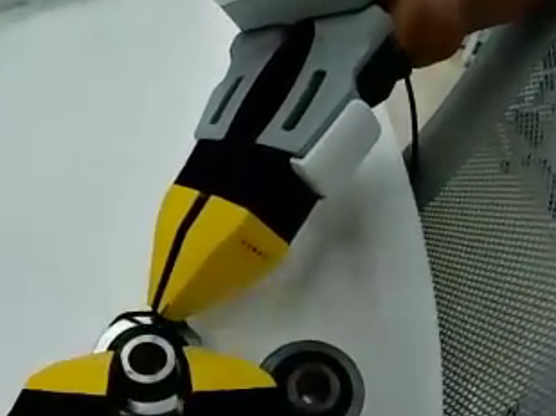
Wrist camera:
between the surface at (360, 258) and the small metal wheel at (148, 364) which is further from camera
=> Farther: the surface at (360, 258)
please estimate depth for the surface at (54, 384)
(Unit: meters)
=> Somewhere near 0.08 m.
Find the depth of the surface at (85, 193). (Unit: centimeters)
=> Depth: 20 cm.
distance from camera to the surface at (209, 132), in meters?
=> The depth is 0.15 m.
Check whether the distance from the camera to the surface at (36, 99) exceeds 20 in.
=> Nope
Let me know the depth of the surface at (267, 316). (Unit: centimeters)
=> About 17 cm.
